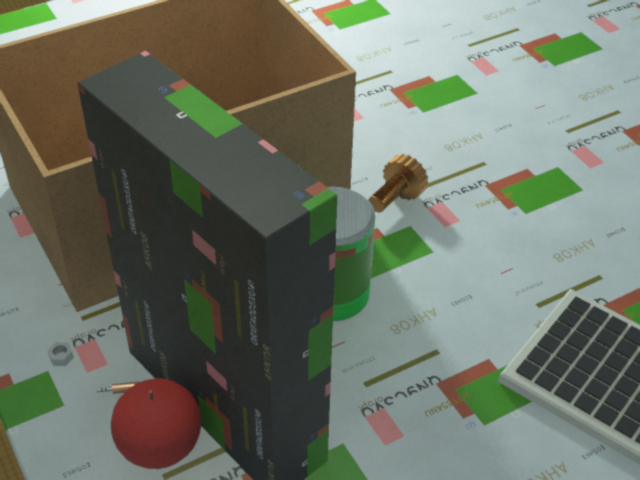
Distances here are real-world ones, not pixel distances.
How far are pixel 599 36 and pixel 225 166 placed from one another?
0.792 m

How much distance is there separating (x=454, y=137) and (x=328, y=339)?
0.478 meters

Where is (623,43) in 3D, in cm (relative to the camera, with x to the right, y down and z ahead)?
(38.2, -24.8, 126.5)

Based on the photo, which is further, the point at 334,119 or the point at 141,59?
the point at 334,119

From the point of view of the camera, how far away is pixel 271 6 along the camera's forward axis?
103.3cm

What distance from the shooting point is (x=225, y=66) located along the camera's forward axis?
110.2 cm

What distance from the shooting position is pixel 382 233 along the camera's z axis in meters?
1.021

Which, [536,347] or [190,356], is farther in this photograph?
[536,347]

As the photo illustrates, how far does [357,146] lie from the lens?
1.116 metres

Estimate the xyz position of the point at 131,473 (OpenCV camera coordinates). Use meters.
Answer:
(-0.154, 0.191, 0.822)

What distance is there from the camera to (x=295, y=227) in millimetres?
605

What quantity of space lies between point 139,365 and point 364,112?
0.425 metres

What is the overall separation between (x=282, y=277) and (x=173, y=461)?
9.79 inches

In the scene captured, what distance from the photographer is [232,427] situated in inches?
31.28

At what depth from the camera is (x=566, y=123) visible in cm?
115.0

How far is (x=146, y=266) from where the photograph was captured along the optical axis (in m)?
0.766

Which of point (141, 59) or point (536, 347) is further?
point (536, 347)
